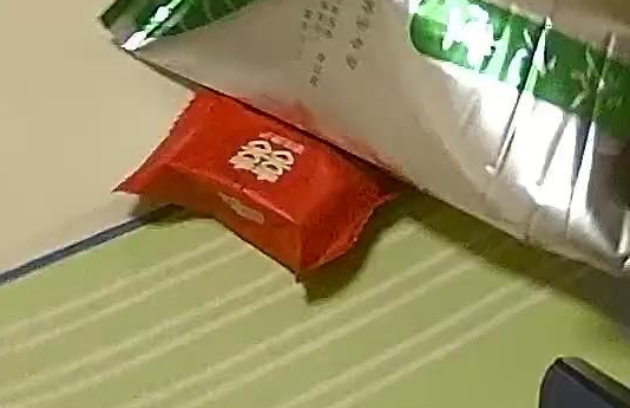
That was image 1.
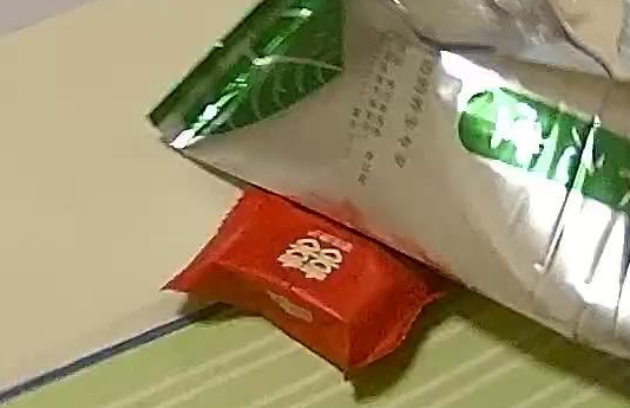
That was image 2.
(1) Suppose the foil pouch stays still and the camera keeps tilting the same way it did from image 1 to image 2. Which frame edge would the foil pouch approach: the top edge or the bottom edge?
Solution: The bottom edge.
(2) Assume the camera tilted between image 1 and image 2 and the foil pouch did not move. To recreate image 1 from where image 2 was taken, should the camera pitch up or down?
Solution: Down.
